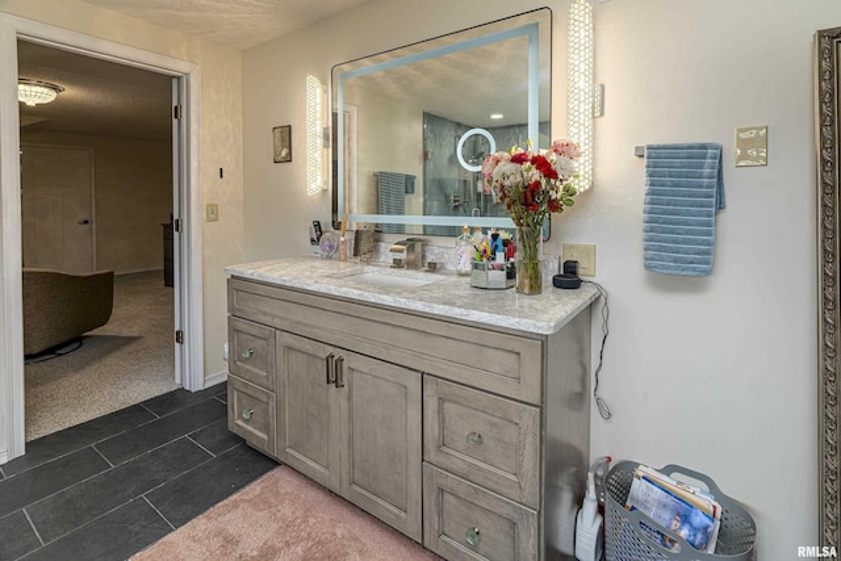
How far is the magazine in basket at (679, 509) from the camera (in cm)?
140.4
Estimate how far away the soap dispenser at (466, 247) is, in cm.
198.8
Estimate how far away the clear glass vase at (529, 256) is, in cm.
159.8
